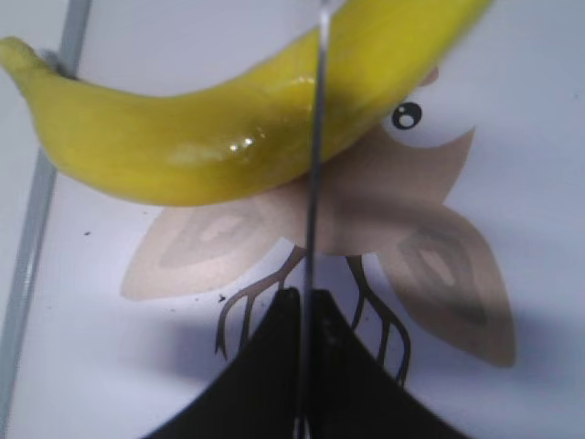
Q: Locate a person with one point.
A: I can't answer that: there isn't a person in the photo.
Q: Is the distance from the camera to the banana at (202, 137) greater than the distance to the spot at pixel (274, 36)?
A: no
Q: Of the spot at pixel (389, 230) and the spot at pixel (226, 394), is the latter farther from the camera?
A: no
